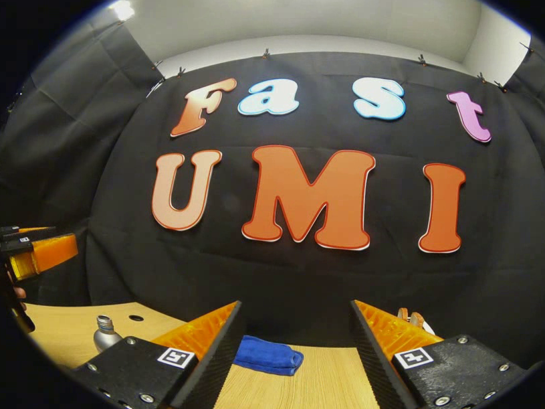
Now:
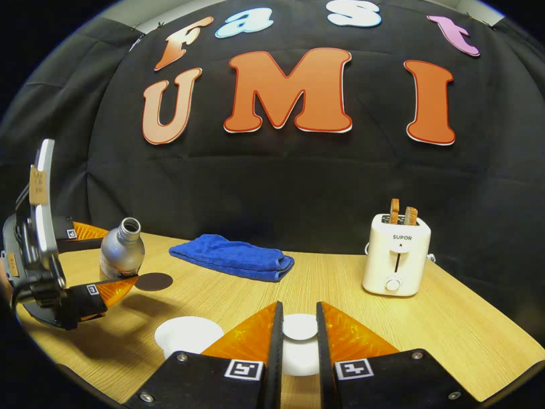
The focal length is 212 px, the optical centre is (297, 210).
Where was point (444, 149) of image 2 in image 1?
[449, 255]
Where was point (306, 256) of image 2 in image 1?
[313, 350]
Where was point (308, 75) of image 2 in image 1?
[332, 185]
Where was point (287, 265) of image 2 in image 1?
[299, 361]
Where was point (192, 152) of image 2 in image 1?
[204, 248]
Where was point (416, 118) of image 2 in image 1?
[428, 230]
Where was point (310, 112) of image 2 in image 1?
[331, 228]
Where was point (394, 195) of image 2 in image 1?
[402, 302]
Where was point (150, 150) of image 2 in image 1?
[159, 230]
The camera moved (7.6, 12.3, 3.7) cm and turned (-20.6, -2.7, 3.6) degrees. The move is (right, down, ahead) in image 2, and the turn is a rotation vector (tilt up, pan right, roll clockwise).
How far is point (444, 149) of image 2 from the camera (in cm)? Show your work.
Match in image 1: (449, 255)
Lens distortion: too large to triangulate
Depth by eye ≈ 42.0 cm
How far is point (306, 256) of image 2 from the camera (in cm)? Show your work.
Match in image 1: (313, 350)
Lens distortion: too large to triangulate
Depth by eye ≈ 61.2 cm
